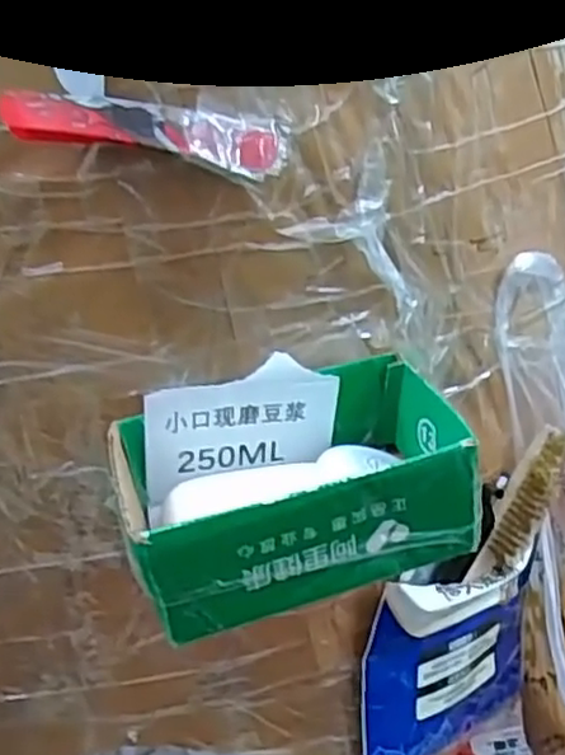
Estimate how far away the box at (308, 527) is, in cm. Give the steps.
Edge pixels: (125, 537), (477, 450)
True size ≈ 16.7 cm
Size in pixels = √((477 - 125)² + (537 - 450)²) = 363 px
Focal length ≈ 820 px
Distance = focal length × true size / size in pixels = 820 × 16.7 / 363 = 37.7 cm
